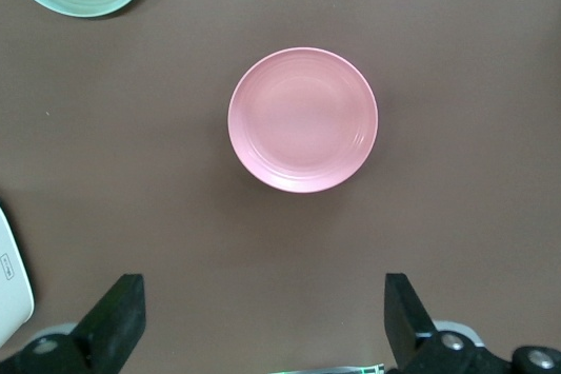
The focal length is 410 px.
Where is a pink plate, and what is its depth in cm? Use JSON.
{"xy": [303, 120], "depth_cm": 56.0}
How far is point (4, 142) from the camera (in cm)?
57.1
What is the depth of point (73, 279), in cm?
62.6
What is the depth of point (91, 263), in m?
0.619
